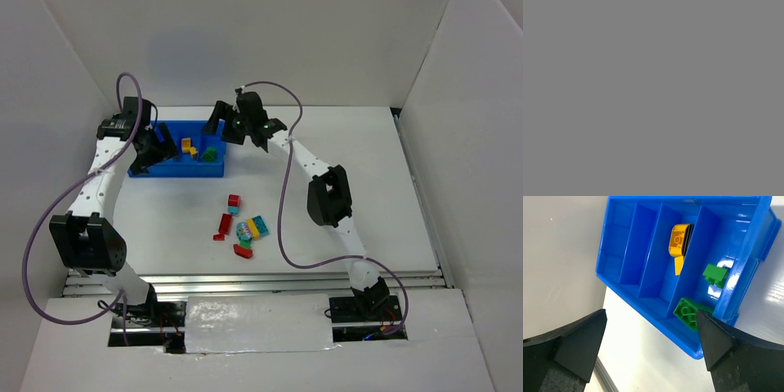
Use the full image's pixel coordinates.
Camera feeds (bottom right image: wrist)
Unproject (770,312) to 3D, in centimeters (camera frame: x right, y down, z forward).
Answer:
(15.1, 2.6, 21.2)

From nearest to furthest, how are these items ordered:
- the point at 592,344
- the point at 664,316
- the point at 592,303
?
the point at 592,344 < the point at 664,316 < the point at 592,303

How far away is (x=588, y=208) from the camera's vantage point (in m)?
0.481

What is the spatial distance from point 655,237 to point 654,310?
5.16 inches

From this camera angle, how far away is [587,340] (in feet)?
0.365

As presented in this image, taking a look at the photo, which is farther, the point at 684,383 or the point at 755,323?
the point at 684,383

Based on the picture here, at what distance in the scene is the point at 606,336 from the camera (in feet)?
1.839

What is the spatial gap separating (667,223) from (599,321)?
0.754ft

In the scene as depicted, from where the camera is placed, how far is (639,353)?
42.0 cm

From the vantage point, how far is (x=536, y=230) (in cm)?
42.6

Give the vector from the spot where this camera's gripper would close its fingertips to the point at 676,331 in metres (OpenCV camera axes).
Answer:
(0.035, 0.037, 0.088)

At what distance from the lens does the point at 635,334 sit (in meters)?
0.432

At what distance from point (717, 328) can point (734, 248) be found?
0.186 metres

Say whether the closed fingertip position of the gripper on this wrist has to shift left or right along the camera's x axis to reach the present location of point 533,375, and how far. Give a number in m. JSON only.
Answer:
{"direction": "left", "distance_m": 0.045}

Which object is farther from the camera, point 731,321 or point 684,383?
point 684,383

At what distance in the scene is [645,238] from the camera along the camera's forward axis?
0.373m

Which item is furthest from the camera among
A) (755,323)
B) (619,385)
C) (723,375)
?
(619,385)

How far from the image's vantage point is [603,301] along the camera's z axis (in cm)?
62.3

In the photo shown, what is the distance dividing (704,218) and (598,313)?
7.70 inches

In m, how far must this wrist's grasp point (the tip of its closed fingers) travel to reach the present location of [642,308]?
0.131

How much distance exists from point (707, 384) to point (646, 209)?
0.364 meters

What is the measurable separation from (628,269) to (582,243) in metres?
0.238

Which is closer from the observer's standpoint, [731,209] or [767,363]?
[767,363]

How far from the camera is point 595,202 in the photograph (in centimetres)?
48.7

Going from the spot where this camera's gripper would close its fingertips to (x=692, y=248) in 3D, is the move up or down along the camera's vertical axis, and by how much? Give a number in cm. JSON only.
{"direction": "up", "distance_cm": 8.5}

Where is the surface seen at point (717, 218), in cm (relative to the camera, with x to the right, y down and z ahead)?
(9.3, -11.5, 24.5)

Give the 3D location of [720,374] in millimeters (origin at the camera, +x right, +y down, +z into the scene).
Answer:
(37, 48, 94)
